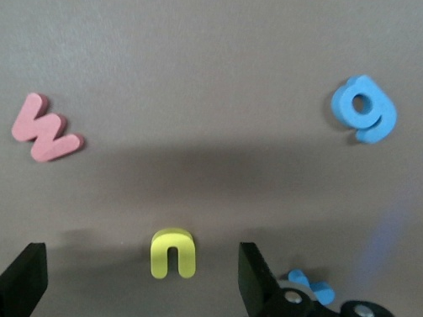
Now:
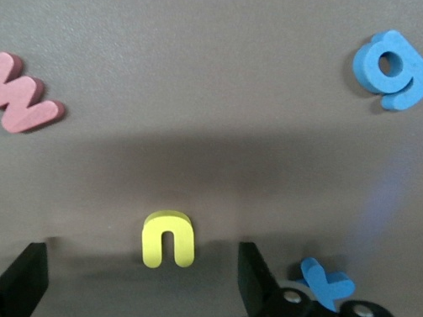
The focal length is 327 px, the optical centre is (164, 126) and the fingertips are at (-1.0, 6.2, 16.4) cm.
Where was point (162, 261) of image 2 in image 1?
[167, 273]
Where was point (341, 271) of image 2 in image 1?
[322, 281]
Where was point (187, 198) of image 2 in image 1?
[190, 217]
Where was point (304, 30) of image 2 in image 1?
[290, 74]
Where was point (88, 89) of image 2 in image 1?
[104, 124]
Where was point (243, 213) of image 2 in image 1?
[238, 228]
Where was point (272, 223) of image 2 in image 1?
[263, 238]
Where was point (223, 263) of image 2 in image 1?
[221, 273]
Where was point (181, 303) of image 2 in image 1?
[183, 310]
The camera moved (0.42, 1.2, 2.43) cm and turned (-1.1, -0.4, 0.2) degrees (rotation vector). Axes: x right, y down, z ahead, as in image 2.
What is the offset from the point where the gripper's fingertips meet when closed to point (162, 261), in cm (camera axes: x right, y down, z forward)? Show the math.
In image 1: (167, 273)
Lens distortion: small
Without the rotation = (167, 273) rotated by (1.1, 0.4, -0.2) degrees = (170, 266)
Disparity in x = 170 − 162 = 8 px, too small to triangulate
Depth by eye ≈ 15.4 cm
Right of the camera = (x − centre x) × depth ÷ focal length = (162 − 164) × 15.4 ÷ 327 = -0.1 cm
Down from the camera = (y − centre y) × depth ÷ focal length = (261 − 126) × 15.4 ÷ 327 = 6.4 cm
From the fingertips = (right, down, depth) − fingertips = (-0.1, 6.4, 15.4) − (-1.0, 6.2, 16.4) = (0.9, 0.2, -1.0) cm
Between the fingers? yes
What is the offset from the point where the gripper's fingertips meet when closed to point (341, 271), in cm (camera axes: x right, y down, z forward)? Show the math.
In image 1: (322, 281)
Lens distortion: small
Without the rotation = (322, 281) rotated by (1.1, 0.4, -0.2) degrees = (324, 273)
Disparity in x = 324 − 341 = -17 px
Pixels from centre = 324 − 164 = 160 px
Depth = (focal length × move right − pixels from centre × move ahead) ÷ disparity = (327 × 0.42 − 160 × 2.43) ÷ (-17) = (137.34 − 388.8) ÷ (-17) = -251.46 ÷ (-17) = 14.8 cm
Right of the camera = (x − centre x) × depth ÷ focal length = (341 − 164) × 14.8 ÷ 327 = 8.0 cm
Down from the camera = (y − centre y) × depth ÷ focal length = (271 − 126) × 14.8 ÷ 327 = 6.6 cm
From the fingertips = (right, down, depth) − fingertips = (8.0, 6.6, 14.8) − (-1.0, 6.2, 16.4) = (9.0, 0.4, -1.6) cm
Between the fingers? no
